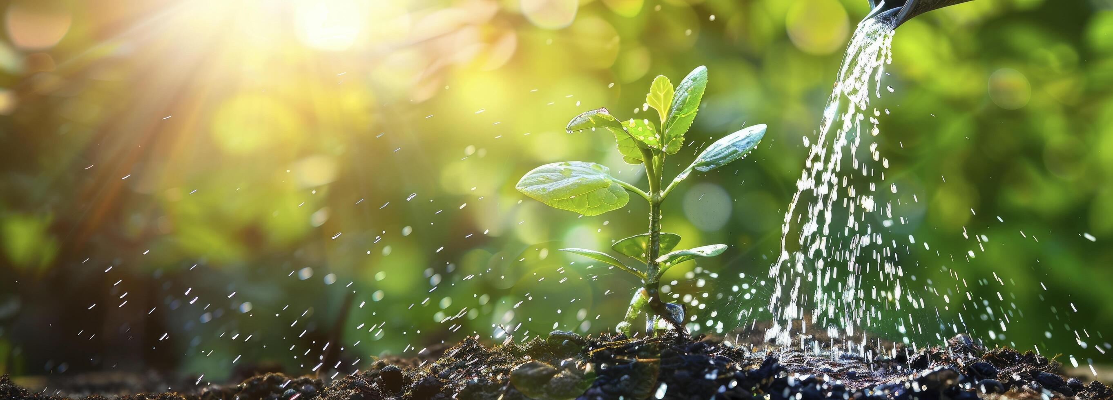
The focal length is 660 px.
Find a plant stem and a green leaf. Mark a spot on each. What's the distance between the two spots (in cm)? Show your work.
Plant stem: at (653, 237), depth ≈ 36.8 cm
Green leaf: at (574, 187), depth ≈ 34.9 cm
Gap in the image plane ≈ 5.2 cm
Depth gap = 36.8 - 34.9 = 1.9 cm
Distance = sqrt(gap in the image plane^2 + depth gap^2) = sqrt(5.2^2 + 1.9^2) = 5.5 cm
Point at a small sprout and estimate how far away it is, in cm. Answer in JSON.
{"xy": [614, 197], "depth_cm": 39.2}
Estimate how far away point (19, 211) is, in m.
0.54
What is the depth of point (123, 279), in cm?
56.7
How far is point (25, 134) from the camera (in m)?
0.54
